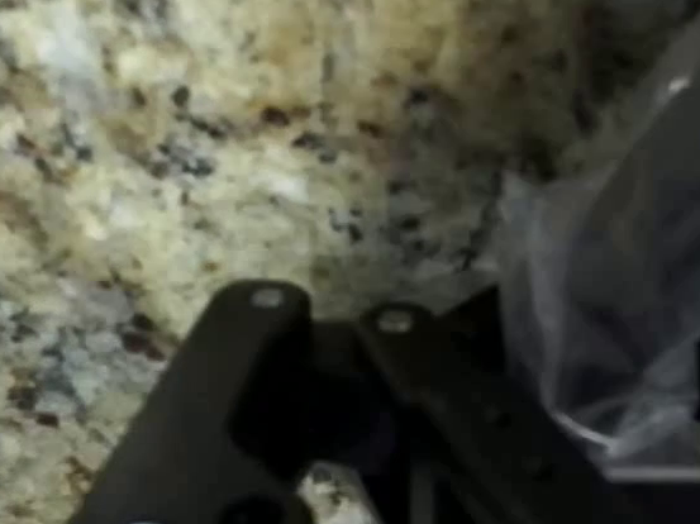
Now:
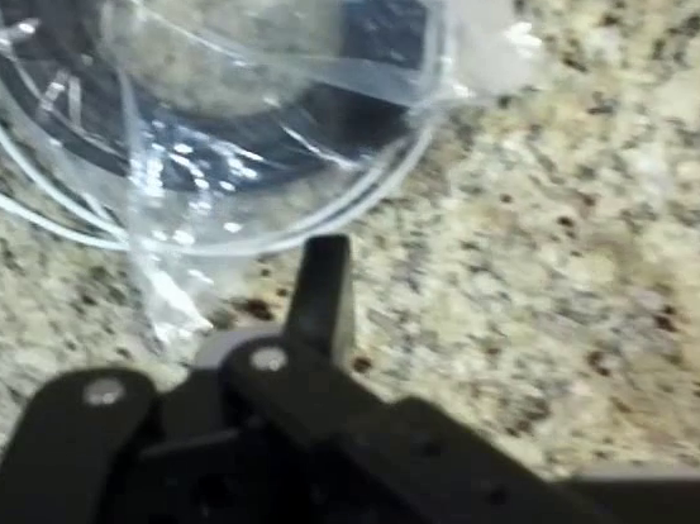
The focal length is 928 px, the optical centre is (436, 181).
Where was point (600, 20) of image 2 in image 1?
out of view
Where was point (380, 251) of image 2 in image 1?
out of view
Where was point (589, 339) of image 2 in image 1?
[4, 365]
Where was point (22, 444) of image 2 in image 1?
on the gripper
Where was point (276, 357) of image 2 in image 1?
on the gripper
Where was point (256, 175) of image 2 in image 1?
out of view
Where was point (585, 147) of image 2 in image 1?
out of view
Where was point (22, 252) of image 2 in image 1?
out of view
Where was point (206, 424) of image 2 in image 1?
on the gripper
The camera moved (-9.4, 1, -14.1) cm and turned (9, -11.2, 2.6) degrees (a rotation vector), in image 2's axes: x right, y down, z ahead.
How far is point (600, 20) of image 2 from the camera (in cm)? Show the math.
Same point in image 1: out of view, so can't triangulate
Depth ≈ 27.2 cm
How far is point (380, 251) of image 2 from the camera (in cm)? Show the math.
Same point in image 1: out of view, so can't triangulate
Depth ≈ 31.3 cm
